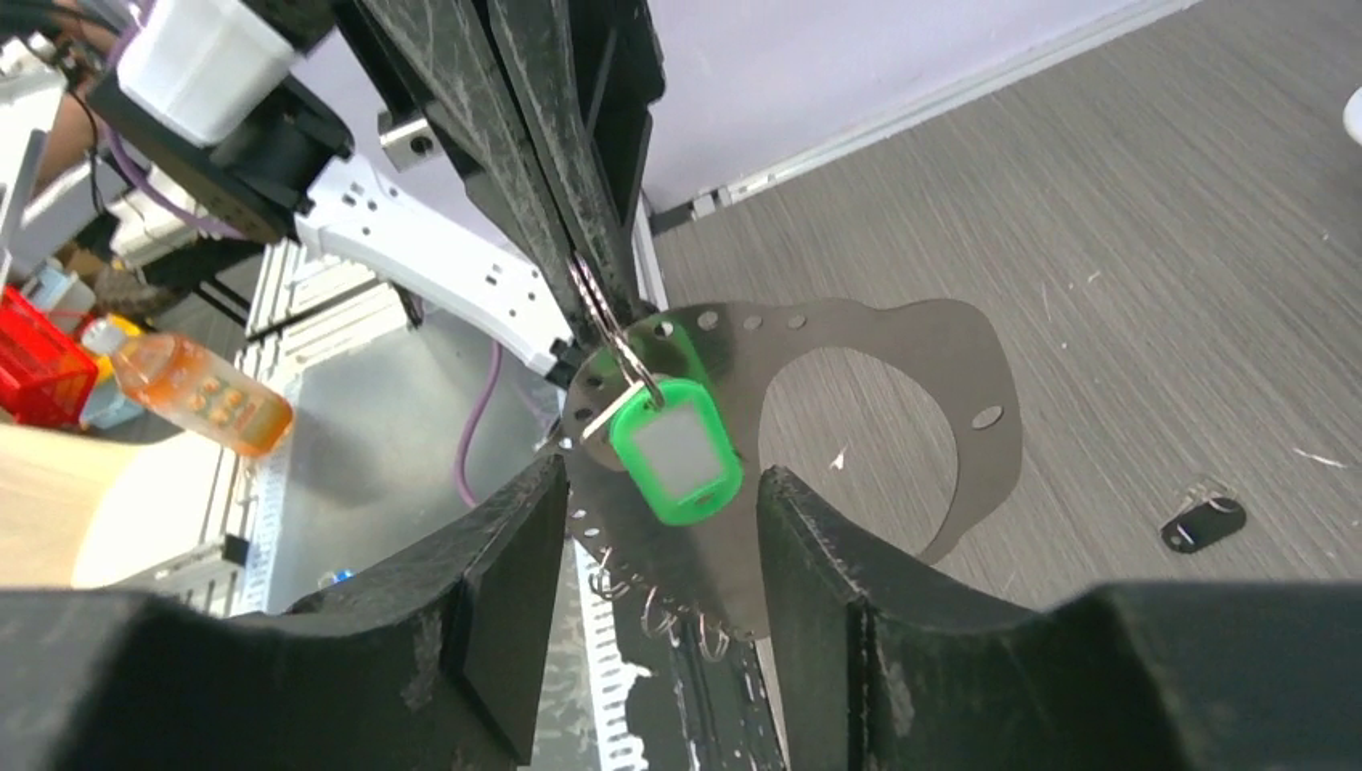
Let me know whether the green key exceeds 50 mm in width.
no

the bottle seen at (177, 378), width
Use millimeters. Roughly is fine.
Around 77 mm across.

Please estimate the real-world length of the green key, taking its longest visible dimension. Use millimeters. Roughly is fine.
About 29 mm, I think.

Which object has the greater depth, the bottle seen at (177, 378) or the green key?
The bottle, it's more distant.

